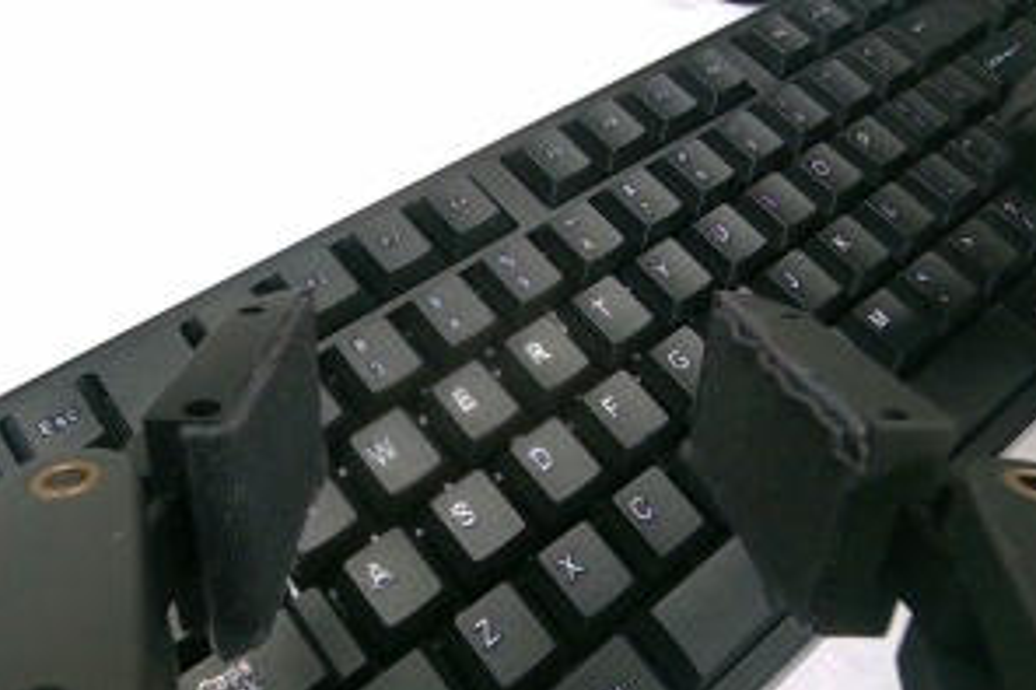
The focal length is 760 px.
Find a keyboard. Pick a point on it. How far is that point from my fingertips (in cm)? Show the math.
Where the fingertips would meet: at (492, 387), depth ≈ 10.8 cm
Keyboard: at (526, 639), depth ≈ 12.9 cm
Ahead = object depth - fingertip depth = 12.9 - 10.8 = 2.1 cm
Right of the fingertips ≈ 0.7 cm
Down from the fingertips ≈ 4.2 cm
Distance = √(ahead² + right² + down²) = √(2.1² + 0.7² + 4.2²) = 4.7 cm
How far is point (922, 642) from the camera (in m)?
0.077
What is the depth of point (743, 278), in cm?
17.5
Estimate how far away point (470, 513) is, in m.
0.138
